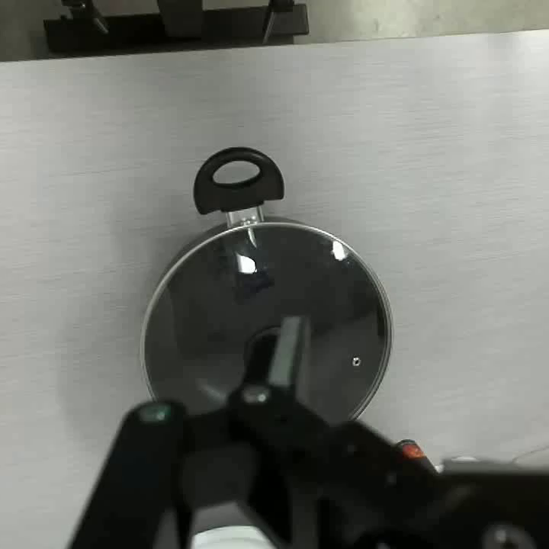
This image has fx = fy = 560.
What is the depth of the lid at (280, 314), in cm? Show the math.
Physical span ≈ 23.2 cm
Edges: (150, 306), (389, 321)
Span in the image = √((389 − 150)² + (321 − 306)²) = 239 px
Distance from the camera = focal length × physical span / span in the image = 560 × 23.2 / 239 = 54.4 cm
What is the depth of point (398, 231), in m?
0.676
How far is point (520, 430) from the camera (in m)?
0.788
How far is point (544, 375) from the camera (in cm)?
77.7
